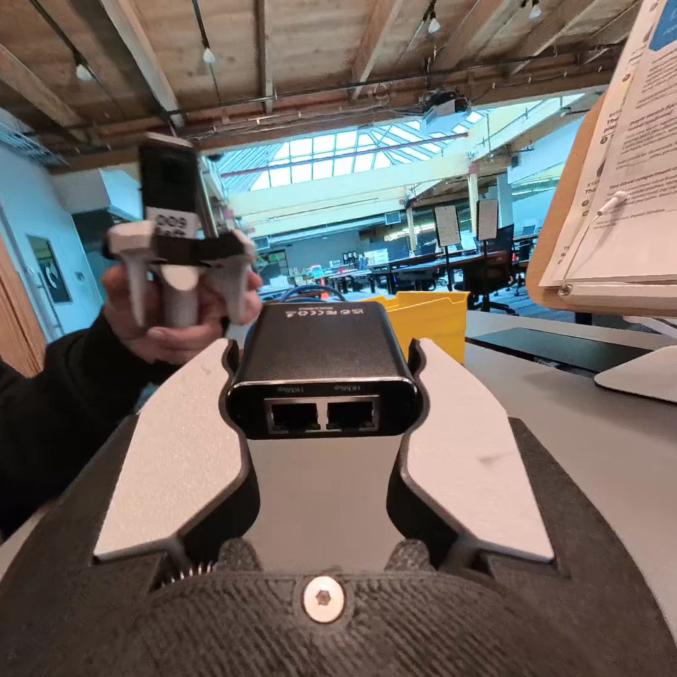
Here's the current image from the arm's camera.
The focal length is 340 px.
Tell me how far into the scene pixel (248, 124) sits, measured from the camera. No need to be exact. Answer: 494 cm
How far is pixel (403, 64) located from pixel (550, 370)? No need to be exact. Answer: 598 cm
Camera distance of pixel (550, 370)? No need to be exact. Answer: 42 cm
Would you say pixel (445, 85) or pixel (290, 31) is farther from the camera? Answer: pixel (445, 85)
